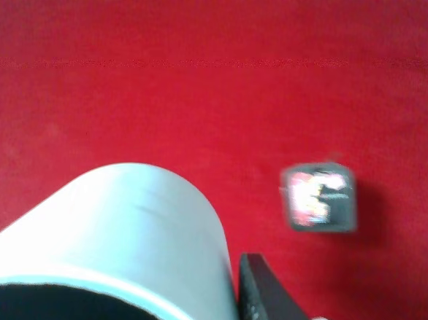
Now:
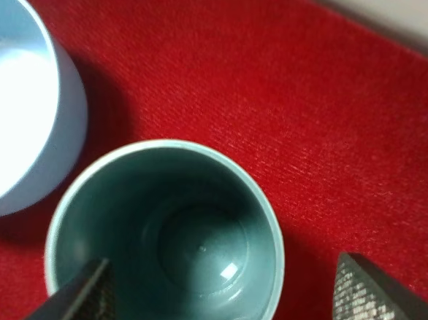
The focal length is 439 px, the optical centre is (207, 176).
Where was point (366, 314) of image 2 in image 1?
moved
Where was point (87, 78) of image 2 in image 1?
out of view
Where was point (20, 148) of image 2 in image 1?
out of view
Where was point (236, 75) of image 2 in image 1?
out of view
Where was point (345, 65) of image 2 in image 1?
out of view
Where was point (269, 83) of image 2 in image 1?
out of view
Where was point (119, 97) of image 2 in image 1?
out of view
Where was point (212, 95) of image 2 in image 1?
out of view
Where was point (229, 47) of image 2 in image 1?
out of view
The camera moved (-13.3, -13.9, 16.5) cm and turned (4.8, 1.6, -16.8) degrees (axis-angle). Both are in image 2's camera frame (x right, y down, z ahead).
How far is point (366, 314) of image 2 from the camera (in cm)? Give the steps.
Match in image 1: it moved, so can't triangulate
Depth ≈ 11.4 cm
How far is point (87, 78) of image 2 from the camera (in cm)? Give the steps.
Match in image 1: out of view, so can't triangulate
Depth ≈ 24.3 cm
